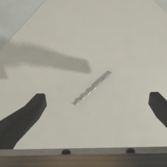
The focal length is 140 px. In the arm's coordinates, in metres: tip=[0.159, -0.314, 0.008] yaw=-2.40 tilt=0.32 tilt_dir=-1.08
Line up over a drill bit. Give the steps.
Drill bit: pixel (94, 87)
Where the gripper would land: (94, 89)
Gap right in the picture ≈ 0.000 m
Gap up in the picture ≈ 0.003 m
Picture right, in the arm's axes = (cos(yaw), sin(yaw)) = (cos(-2.40), sin(-2.40)) = (-0.737, -0.675)
Picture up, in the arm's axes = (-sin(yaw), cos(yaw)) = (0.675, -0.737)
Move = gap right × picture right + gap up × picture up = 0.000 × (-0.737, -0.675) + 0.003 × (0.675, -0.737) = (0.002, -0.002) m
Target = tip + move = (0.159, -0.314) + (0.002, -0.002) = (0.161, -0.316) m
Distance to move = √(0.002² + (-0.002)²) = 0.003 m
Lined up to begin with (within 0.02 m)? 0.003 < 0.02, so yes
